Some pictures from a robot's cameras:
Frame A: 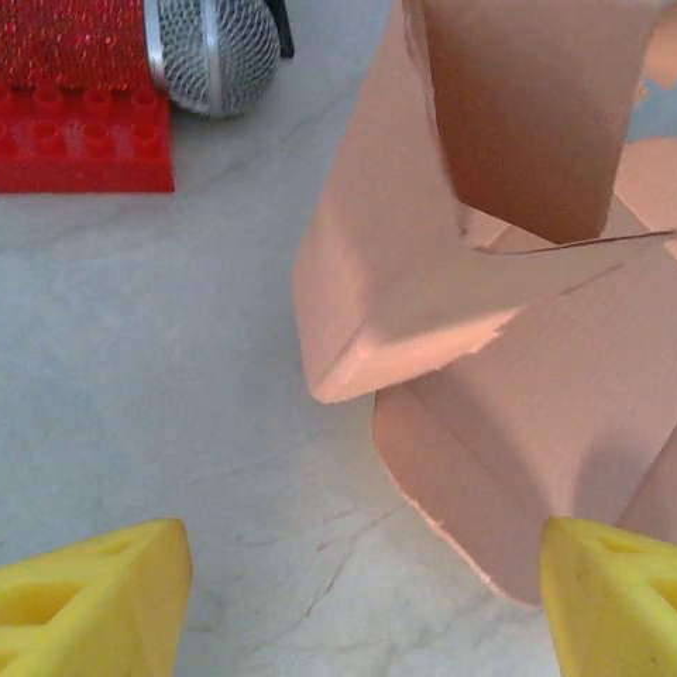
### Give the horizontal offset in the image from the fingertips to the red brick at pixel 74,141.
10 cm left

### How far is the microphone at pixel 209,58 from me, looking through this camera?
Roughly 19 cm

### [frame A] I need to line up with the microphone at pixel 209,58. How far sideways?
5 cm left

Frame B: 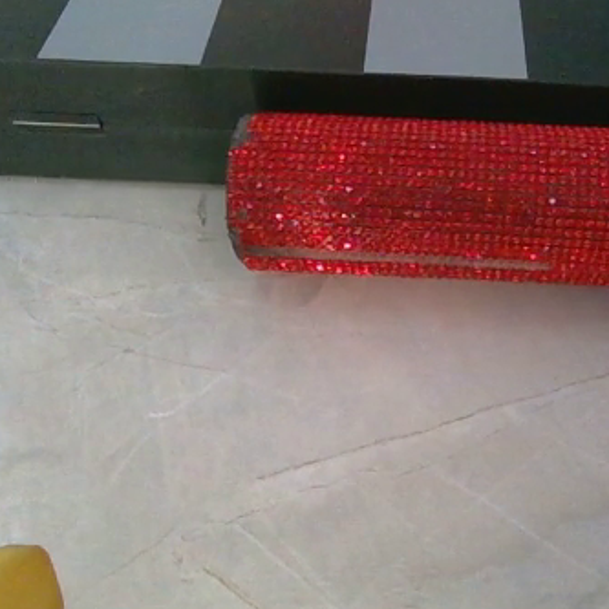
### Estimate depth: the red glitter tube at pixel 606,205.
Roughly 16 cm

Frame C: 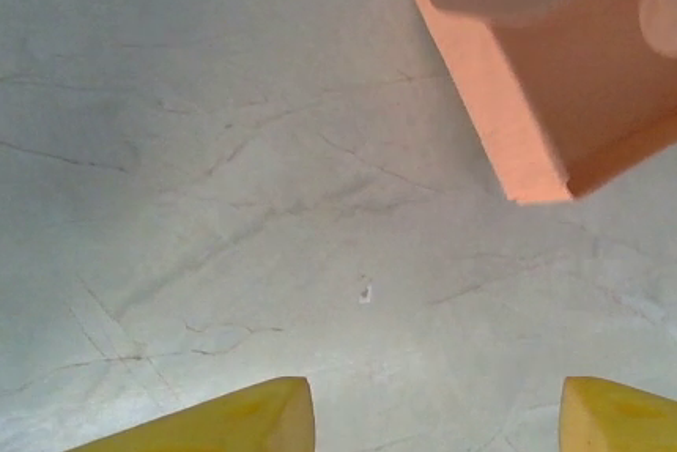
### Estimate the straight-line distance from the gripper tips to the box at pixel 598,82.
Roughly 23 cm

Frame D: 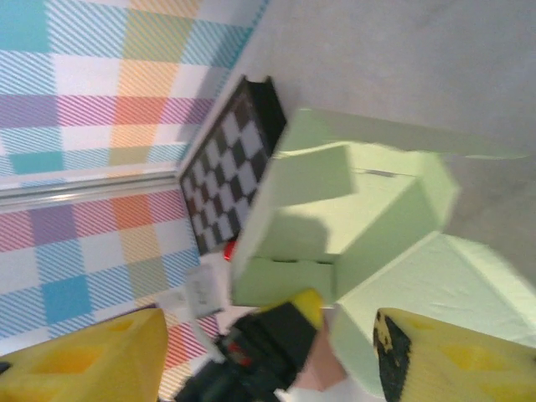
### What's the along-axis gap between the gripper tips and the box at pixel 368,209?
Roughly 15 cm

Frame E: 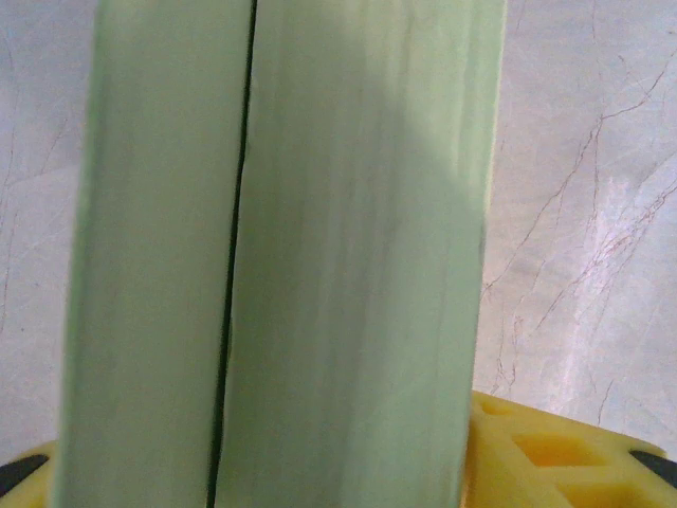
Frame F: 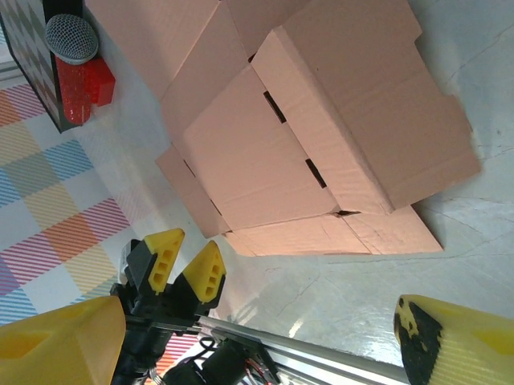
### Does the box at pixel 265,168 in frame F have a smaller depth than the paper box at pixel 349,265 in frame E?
No

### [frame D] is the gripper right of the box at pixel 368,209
No

